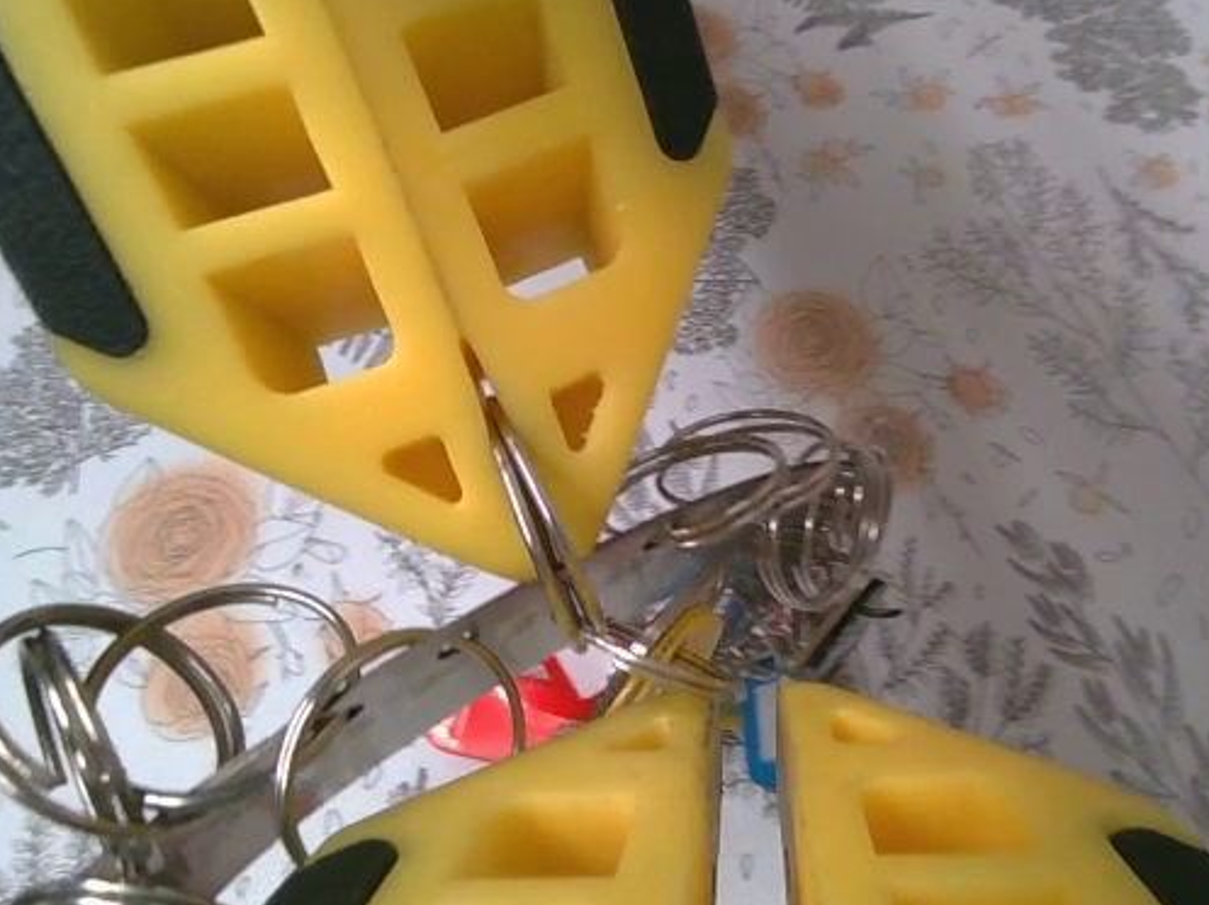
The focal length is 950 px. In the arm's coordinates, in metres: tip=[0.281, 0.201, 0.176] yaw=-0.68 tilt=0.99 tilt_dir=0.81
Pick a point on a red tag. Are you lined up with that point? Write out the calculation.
Red tag: pixel (475, 733)
Where the gripper would land if it went straight down: (670, 855)
Offset right in the image ≈ -0.050 m
Offset up in the image ≈ 0.028 m
Image right, in the arm's axes = (cos(yaw), sin(yaw)) = (cos(-0.68), sin(-0.68)) = (0.778, -0.629)
Image up, in the arm's axes = (-sin(yaw), cos(yaw)) = (0.629, 0.778)
Move = offset right * image right + offset up * image up = -0.050 * (0.778, -0.629) + 0.028 * (0.629, 0.778) = (-0.021, 0.053) m
Target = tip + move = (0.281, 0.201) + (-0.021, 0.053) = (0.260, 0.254) m
Distance to move = sqrt((-0.021)^2 + 0.053^2) = 0.057 m
Lined up (within 0.02 m)? 0.057 >= 0.02, so no
